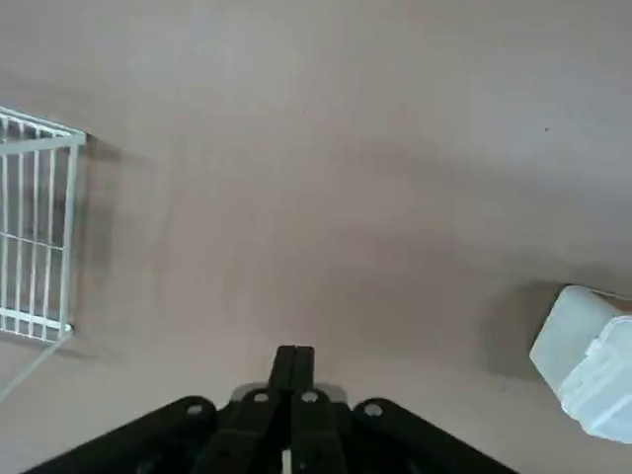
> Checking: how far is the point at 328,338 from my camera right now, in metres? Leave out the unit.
0.579
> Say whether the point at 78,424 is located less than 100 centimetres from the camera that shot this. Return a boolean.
true
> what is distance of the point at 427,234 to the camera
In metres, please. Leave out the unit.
0.521
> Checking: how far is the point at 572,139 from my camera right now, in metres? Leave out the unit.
0.474
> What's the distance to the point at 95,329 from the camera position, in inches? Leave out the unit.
23.0
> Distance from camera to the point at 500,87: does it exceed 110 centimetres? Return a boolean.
false
